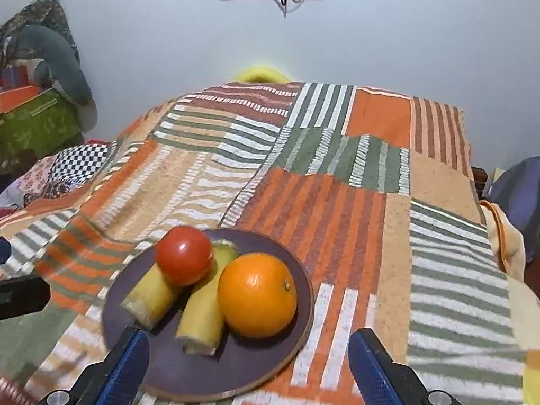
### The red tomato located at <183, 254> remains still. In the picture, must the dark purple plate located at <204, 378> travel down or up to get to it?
up

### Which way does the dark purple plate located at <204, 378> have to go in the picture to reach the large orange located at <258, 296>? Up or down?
up

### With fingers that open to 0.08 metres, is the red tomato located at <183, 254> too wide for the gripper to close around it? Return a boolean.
False

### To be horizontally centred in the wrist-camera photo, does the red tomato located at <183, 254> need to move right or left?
right

